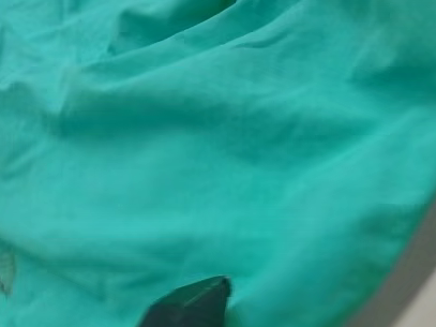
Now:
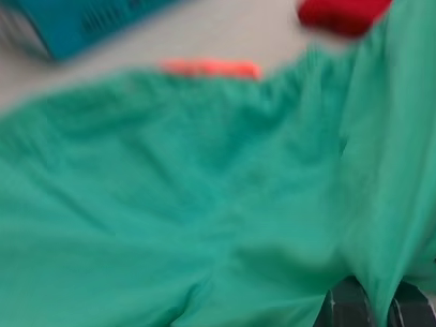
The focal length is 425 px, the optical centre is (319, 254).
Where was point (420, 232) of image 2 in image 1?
moved
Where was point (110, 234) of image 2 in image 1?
out of view
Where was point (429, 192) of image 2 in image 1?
moved
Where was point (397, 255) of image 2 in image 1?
moved
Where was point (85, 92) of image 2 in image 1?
out of view
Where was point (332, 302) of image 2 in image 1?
on the gripper
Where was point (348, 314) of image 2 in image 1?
on the gripper
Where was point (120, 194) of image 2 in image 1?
out of view
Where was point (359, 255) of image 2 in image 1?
moved
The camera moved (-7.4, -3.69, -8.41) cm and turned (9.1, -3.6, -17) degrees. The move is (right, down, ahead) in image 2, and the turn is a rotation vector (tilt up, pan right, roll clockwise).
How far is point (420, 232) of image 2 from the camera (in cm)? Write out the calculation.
In image 1: it moved, so can't triangulate
Depth ≈ 8.8 cm
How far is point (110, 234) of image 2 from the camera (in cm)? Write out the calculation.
In image 1: out of view, so can't triangulate
Depth ≈ 22.8 cm
